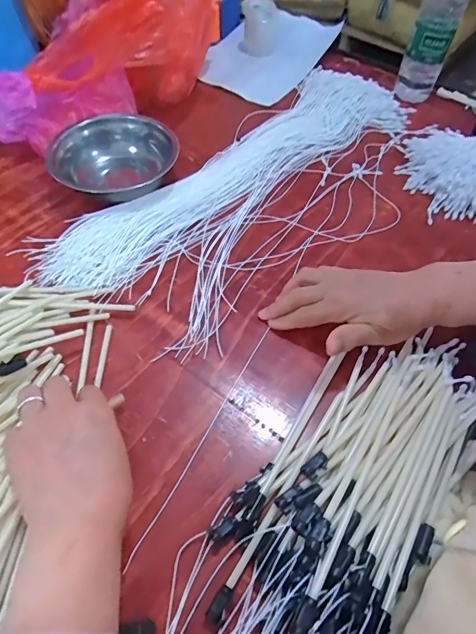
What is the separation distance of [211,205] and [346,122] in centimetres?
28.7

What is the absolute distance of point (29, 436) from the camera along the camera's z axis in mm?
284

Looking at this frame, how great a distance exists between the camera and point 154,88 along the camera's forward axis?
0.634m

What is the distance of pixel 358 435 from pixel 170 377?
0.600 feet

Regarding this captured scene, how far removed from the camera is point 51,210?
535 mm

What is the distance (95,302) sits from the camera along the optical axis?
443mm

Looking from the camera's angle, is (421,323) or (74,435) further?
(421,323)

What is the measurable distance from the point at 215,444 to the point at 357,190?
1.306 feet

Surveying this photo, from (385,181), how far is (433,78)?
0.285m

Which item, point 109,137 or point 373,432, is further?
point 109,137

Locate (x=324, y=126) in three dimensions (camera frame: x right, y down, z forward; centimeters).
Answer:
(13.5, -29.7, 63.6)

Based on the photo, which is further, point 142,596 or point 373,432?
point 373,432

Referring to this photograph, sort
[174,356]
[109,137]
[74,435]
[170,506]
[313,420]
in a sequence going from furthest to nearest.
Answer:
[109,137]
[174,356]
[313,420]
[170,506]
[74,435]

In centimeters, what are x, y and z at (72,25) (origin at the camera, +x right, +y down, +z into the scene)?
(-22.7, -40.0, 55.9)

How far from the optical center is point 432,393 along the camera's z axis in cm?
37.0

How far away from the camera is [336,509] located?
301 mm

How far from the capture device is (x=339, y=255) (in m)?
0.489

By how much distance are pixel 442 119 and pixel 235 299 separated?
559mm

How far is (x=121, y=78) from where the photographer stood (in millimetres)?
576

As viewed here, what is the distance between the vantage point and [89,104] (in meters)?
0.584

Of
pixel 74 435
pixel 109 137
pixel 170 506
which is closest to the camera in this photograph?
pixel 74 435

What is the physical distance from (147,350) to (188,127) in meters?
0.390

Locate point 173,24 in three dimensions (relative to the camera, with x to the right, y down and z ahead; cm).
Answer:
(-8.9, -40.2, 56.1)
